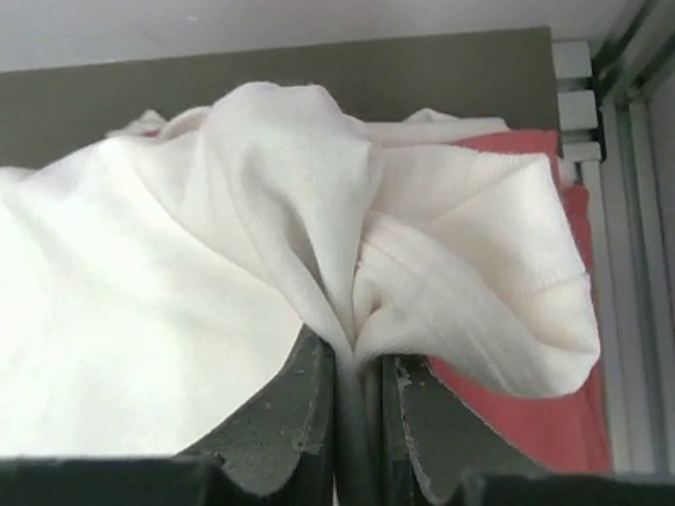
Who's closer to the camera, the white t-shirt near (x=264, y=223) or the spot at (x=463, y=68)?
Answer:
The white t-shirt near (x=264, y=223).
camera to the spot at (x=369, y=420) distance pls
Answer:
About 9.3 cm.
